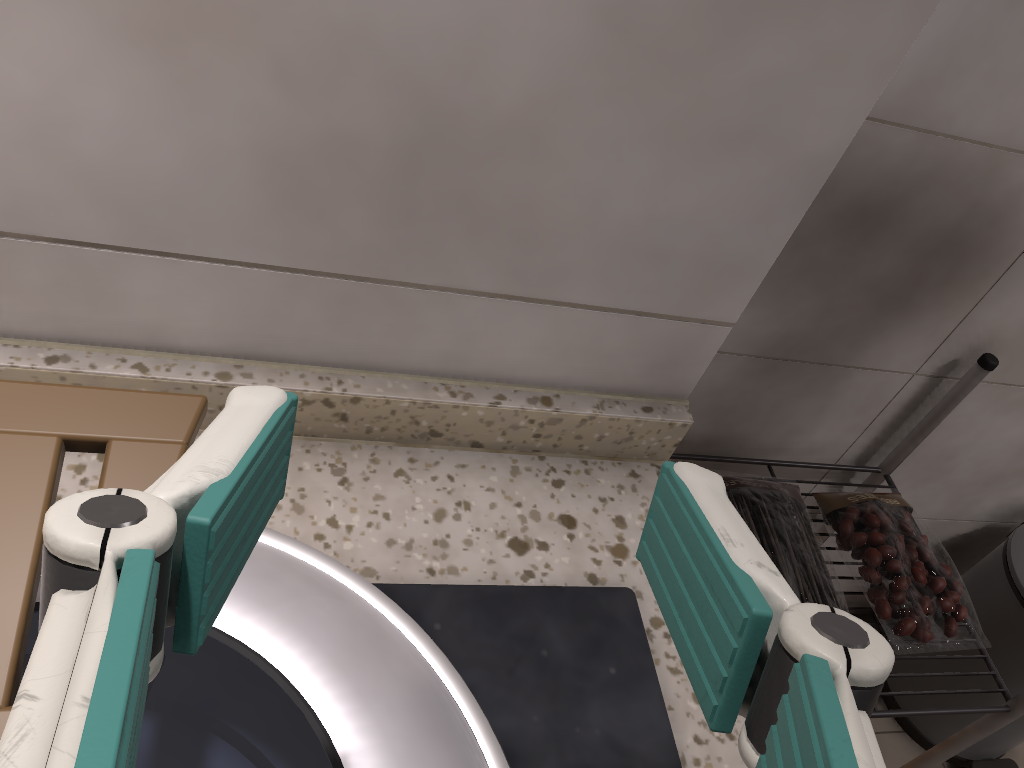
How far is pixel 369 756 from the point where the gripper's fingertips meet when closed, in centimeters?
15.4

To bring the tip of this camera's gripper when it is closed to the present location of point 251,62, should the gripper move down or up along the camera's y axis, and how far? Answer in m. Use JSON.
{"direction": "up", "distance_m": 0.150}

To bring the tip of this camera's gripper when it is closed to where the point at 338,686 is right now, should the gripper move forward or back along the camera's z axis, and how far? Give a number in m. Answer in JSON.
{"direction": "forward", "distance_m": 0.125}

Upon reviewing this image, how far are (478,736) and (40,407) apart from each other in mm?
202

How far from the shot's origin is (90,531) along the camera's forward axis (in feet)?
0.37

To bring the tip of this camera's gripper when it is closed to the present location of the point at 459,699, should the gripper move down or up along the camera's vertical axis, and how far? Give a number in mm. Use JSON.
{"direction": "down", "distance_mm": 103}

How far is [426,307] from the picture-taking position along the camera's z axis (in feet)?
1.43

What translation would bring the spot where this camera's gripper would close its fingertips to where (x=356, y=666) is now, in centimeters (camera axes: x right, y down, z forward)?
(-4.9, 7.7, 13.7)

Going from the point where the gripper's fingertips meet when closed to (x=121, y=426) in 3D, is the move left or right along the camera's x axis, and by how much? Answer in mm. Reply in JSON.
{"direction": "left", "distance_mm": 113}

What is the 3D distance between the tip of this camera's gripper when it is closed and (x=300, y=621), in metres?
0.17

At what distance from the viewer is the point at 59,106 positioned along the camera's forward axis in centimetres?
33.0

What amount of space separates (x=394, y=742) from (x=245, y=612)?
0.07 metres

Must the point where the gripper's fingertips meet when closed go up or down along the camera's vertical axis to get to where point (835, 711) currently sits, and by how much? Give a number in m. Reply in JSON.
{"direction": "down", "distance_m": 0.017}

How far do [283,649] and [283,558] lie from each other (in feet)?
0.18

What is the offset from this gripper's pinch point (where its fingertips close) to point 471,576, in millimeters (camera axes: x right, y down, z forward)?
(-14, 75, 271)

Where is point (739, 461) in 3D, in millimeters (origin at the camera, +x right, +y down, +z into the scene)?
(291, 99, 1086)

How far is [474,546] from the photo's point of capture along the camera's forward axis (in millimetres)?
455

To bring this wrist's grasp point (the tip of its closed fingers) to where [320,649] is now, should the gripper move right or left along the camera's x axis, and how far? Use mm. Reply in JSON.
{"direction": "left", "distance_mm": 61}

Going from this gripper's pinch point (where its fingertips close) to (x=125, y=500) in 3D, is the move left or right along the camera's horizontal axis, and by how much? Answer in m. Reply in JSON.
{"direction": "left", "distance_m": 0.047}

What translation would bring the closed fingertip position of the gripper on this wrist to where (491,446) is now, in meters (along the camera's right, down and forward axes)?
(-0.005, 0.011, 0.331)
